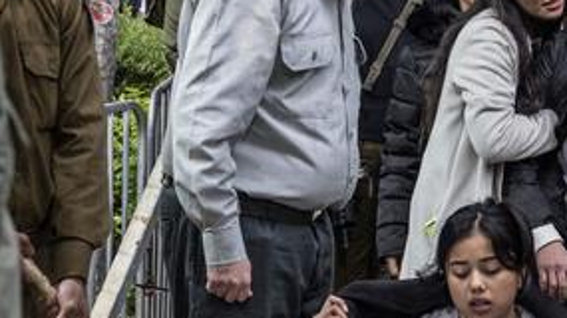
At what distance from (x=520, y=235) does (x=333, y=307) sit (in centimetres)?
63

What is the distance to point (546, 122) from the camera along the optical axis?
612cm

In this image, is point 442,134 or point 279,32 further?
point 442,134

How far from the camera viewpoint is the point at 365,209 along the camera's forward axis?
7.58 meters

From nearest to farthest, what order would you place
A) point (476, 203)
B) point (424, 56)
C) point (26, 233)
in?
point (26, 233)
point (476, 203)
point (424, 56)

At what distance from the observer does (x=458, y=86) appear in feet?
20.2

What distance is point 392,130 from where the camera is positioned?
22.5 ft

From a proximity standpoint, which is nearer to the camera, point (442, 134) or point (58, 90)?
point (58, 90)

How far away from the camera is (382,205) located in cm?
675

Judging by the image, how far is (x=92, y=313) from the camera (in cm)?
593

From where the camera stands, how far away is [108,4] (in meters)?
7.51

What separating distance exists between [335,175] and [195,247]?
0.43 m

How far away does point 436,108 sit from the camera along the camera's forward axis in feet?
20.9

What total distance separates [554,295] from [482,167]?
1.55 feet

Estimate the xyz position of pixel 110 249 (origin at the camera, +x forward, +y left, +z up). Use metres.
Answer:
(6.61, 0.60, -0.31)

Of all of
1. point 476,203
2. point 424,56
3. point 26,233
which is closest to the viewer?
point 26,233

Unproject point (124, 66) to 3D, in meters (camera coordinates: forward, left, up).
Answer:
(9.18, 0.76, 0.44)

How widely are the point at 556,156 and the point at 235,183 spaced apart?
156cm

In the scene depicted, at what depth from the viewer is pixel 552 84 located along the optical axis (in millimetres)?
6182

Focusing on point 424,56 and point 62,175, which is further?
point 424,56

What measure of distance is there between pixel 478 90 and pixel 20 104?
1.82 meters

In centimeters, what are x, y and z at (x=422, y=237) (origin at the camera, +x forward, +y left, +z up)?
(618, -46, -26)

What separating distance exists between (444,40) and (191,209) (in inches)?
69.1
